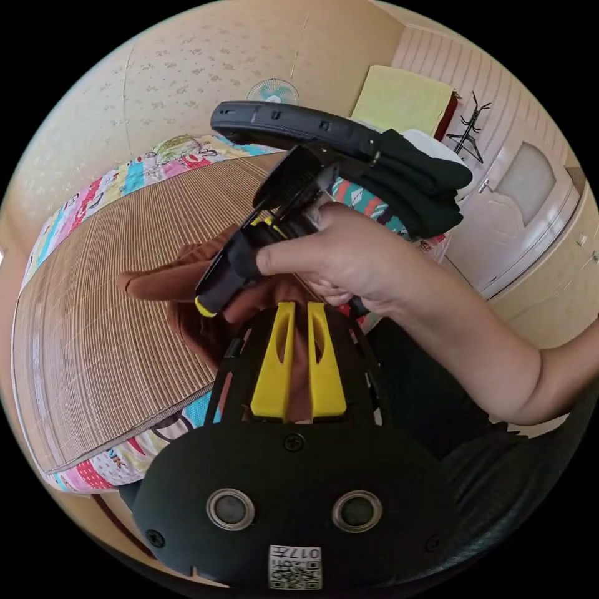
<question>What's the straight distance from the surface at (190,204) over to the surface at (158,307)? Roughly is fine.</question>
<answer>45cm.</answer>
<question>What's the straight distance from the surface at (171,347) over to the surface at (239,172)? Roughly is fine.</question>
<answer>84cm.</answer>
<question>What's the straight distance from the surface at (170,386) over to the surface at (203,169)? Roughly is fine.</question>
<answer>103cm.</answer>
<question>Is the surface at (239,172) further away from the camera than the surface at (170,386)? (yes/no)</question>
<answer>Yes.</answer>
<question>If I'm looking through this camera, how far away is the surface at (251,442)? Roughly is fine.</question>
<answer>5cm.</answer>
<question>How much farther into the scene does the surface at (190,204) lie than the surface at (171,347)? Roughly is fine.</question>
<answer>23cm.</answer>
<question>Can you tell me whether the surface at (203,169) or the surface at (158,307) is closer to the camera?</question>
<answer>The surface at (158,307).</answer>
